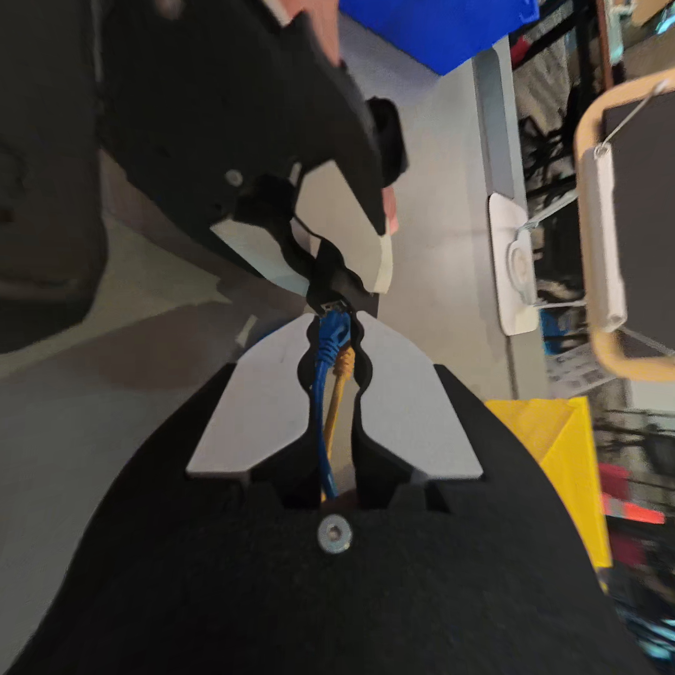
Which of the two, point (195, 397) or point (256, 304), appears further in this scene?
point (256, 304)

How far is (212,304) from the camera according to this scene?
174 mm

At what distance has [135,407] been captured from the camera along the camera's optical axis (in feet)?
0.483

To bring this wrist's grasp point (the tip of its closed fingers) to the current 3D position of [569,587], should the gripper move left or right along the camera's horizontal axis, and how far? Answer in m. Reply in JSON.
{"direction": "right", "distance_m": 0.039}

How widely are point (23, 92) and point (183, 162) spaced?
6.5cm

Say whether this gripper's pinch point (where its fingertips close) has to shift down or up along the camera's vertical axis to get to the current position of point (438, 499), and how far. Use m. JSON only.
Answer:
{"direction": "down", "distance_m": 0.044}

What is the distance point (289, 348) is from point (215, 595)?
6.8cm

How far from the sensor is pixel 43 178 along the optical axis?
0.041 m

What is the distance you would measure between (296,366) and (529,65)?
437.6 centimetres

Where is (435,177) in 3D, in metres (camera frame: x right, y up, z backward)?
(0.121, 0.197, -0.348)

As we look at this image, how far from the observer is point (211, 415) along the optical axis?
7.6cm

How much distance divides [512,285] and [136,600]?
0.548 meters

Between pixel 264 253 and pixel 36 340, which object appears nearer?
pixel 36 340

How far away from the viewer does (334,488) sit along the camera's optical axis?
0.124 m

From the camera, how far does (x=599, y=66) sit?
1715mm

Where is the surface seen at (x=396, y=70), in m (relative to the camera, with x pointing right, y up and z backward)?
(0.064, 0.291, -0.308)

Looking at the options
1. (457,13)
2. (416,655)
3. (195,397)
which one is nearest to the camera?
(416,655)

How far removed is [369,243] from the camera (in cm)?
13.0

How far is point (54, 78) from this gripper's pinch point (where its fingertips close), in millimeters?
113

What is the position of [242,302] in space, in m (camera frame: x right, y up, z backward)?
(-0.063, 0.023, -0.186)

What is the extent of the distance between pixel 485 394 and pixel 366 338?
14.03 inches

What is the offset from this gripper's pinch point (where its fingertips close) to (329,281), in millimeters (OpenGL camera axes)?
(-3, 18, 3)

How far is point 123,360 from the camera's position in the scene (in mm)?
145

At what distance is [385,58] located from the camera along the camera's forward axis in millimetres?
297

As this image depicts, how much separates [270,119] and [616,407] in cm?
647.4

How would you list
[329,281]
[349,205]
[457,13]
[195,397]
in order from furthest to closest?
[457,13] → [329,281] → [349,205] → [195,397]

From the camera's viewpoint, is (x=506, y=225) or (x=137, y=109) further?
(x=506, y=225)
